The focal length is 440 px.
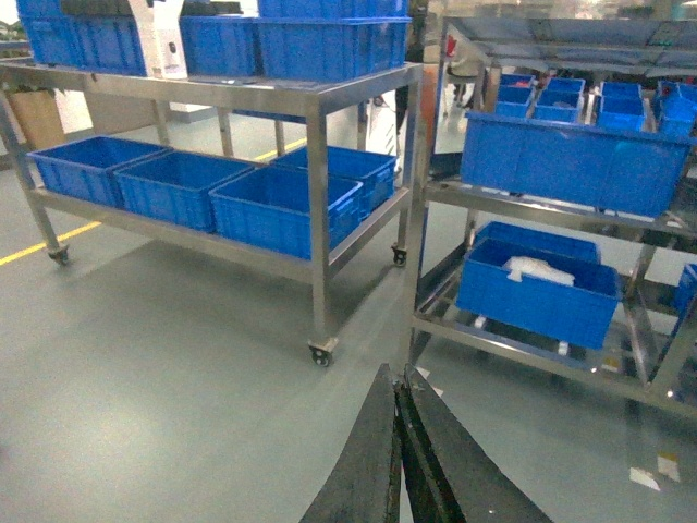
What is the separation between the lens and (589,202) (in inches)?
39.69

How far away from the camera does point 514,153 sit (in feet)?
3.44

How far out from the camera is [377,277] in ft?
6.60

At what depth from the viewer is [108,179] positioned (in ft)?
5.42

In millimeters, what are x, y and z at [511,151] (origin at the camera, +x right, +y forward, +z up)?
(366, 1054, 292)

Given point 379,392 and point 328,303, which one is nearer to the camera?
point 379,392

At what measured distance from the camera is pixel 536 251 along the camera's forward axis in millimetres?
1495

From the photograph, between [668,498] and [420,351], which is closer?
[668,498]

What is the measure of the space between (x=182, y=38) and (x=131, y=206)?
2.074ft

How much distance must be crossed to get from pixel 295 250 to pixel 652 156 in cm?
95.4

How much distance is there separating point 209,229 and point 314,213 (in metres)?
0.50

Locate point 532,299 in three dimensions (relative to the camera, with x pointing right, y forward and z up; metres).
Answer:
(0.493, 1.253, -0.073)

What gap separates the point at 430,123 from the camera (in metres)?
1.04

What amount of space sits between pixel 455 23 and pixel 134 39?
1035 mm

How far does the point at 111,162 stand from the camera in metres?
2.06

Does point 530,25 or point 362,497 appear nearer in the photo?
point 362,497

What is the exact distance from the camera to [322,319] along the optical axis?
4.606 feet
